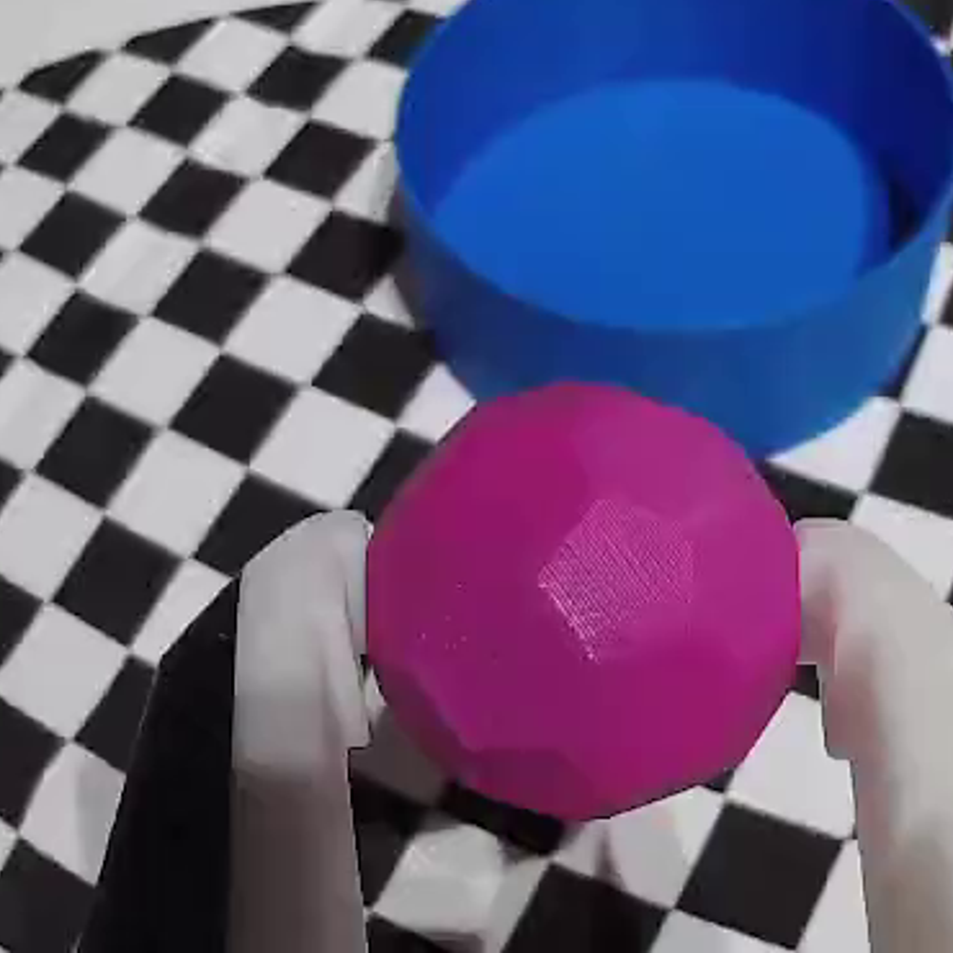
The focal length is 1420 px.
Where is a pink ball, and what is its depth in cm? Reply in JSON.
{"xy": [585, 578], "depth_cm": 11.0}
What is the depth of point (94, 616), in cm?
22.4
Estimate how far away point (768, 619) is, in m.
0.12
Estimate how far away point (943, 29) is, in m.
0.32
